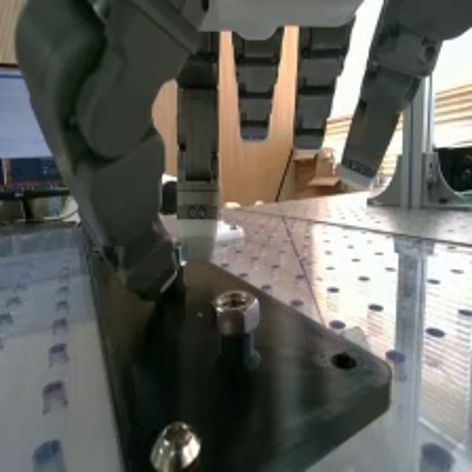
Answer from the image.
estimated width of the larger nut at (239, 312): 1.1 cm
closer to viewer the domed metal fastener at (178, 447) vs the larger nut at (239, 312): the domed metal fastener
